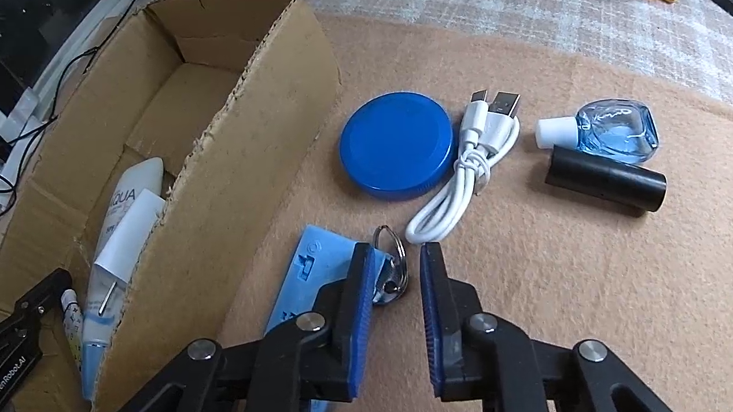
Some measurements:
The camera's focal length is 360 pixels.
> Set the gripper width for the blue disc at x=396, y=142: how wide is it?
1.9 in
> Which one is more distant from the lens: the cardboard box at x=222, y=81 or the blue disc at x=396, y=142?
the cardboard box
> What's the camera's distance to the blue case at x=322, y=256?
5.3 in
